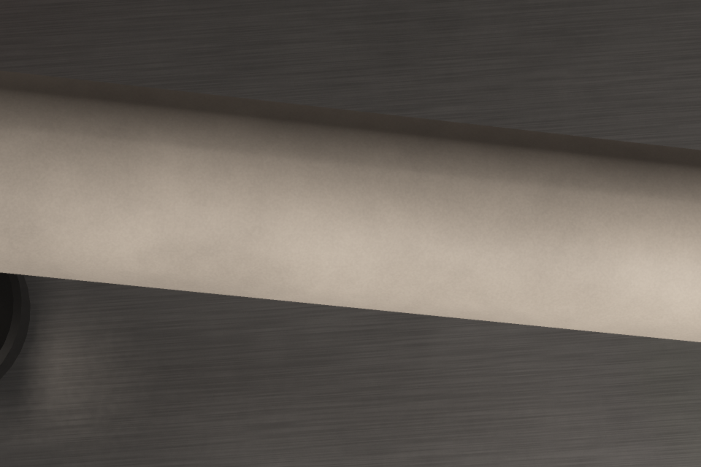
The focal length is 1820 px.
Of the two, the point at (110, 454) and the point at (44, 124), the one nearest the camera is the point at (44, 124).
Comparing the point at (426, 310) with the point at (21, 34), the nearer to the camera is the point at (426, 310).
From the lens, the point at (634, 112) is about 111 cm away.
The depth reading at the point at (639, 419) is 108 cm.
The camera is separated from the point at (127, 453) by 108 cm.
